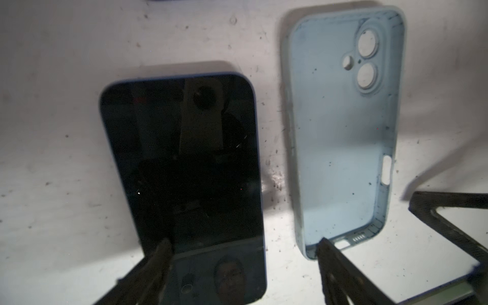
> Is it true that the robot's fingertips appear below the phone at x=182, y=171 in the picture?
yes
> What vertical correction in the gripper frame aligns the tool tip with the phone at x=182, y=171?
3.6 cm up
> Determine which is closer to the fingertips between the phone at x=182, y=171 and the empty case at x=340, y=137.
the phone
